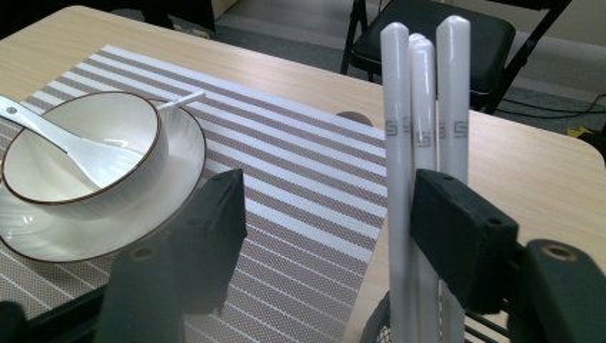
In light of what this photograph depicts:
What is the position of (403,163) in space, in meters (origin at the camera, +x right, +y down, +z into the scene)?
(0.028, -0.002, 0.087)

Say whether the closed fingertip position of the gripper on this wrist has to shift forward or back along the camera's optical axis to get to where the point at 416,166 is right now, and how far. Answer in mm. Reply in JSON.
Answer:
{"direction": "back", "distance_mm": 24}

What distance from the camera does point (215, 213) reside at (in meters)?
0.076

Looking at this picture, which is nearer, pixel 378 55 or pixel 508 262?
pixel 508 262

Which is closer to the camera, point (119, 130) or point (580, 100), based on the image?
point (119, 130)

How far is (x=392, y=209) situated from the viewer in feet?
0.296

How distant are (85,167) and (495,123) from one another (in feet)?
1.360

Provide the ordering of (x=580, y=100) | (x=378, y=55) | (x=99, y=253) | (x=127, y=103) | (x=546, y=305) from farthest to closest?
(x=580, y=100), (x=378, y=55), (x=127, y=103), (x=99, y=253), (x=546, y=305)

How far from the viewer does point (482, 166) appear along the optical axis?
312 mm

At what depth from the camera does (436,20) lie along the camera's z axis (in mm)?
911

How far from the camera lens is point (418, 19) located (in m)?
0.916

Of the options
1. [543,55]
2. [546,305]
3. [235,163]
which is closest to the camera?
[546,305]

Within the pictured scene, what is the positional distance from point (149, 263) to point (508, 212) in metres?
0.310

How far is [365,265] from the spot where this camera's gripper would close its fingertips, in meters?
0.163

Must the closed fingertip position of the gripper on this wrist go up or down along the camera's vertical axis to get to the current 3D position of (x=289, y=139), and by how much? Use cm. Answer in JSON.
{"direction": "up", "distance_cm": 4.0}

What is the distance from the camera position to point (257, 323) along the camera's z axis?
0.228m

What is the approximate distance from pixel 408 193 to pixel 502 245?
0.029 meters

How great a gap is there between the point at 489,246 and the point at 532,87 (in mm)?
1711

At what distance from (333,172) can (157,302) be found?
0.265 meters

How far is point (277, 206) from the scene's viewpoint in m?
0.287

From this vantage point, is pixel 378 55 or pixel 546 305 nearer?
pixel 546 305

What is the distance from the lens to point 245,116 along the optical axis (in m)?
0.360

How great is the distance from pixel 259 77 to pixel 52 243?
0.280m

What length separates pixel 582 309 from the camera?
0.162 ft

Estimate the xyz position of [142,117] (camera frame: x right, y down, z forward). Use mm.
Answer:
(-142, -47, 274)

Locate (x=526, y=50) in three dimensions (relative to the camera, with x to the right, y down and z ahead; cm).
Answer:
(50.4, -26.9, 69.2)

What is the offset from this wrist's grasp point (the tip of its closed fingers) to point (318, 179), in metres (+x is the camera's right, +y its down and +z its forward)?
(0.006, 0.002, 0.192)
